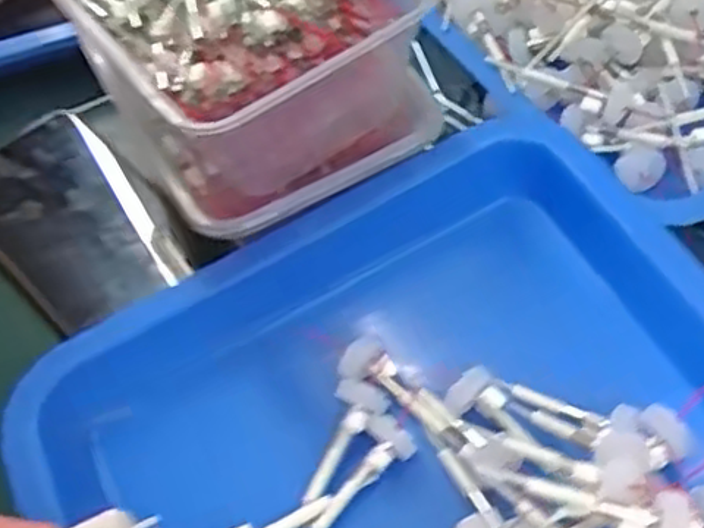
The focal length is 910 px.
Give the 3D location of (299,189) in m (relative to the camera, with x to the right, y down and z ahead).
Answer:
(-0.021, -0.030, 0.374)

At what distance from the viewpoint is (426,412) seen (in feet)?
1.16

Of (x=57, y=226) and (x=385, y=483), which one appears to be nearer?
(x=385, y=483)

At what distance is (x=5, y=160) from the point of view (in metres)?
0.47

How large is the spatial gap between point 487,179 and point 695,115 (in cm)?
10.0

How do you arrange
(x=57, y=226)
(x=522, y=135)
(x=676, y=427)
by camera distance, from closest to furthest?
(x=676, y=427) → (x=522, y=135) → (x=57, y=226)

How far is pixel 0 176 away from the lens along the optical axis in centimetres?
46.3

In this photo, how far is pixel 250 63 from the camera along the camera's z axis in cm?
35.8

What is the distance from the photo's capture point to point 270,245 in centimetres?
38.1

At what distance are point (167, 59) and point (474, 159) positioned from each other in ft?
0.44

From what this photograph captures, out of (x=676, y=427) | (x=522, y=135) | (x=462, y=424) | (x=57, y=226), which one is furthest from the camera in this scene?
(x=57, y=226)

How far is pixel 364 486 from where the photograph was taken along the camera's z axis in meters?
0.35

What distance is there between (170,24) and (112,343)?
12.8 centimetres

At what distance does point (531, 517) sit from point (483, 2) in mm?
257

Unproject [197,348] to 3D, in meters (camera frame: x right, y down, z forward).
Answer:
(-0.064, 0.035, 0.385)

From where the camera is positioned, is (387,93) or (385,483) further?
(387,93)

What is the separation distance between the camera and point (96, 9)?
37.9 cm

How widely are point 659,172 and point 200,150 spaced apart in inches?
7.90

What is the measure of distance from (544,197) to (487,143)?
4.2 centimetres

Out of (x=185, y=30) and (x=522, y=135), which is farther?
(x=522, y=135)

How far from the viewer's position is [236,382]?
1.305ft

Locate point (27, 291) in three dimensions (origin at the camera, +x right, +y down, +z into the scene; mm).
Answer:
(-151, 13, 436)

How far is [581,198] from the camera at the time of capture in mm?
414
